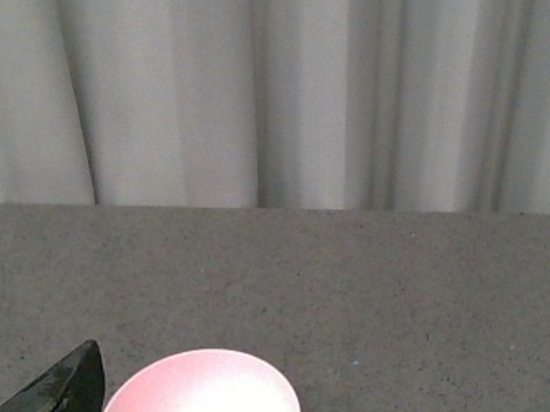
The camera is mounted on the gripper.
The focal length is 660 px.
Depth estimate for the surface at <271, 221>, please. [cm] 68.1 cm
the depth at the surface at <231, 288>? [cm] 58.7 cm
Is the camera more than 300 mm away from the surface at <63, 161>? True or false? true
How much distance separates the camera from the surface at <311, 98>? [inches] 25.6 in
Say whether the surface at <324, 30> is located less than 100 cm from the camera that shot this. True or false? true
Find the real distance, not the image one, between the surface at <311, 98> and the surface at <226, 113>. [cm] 8.5 cm
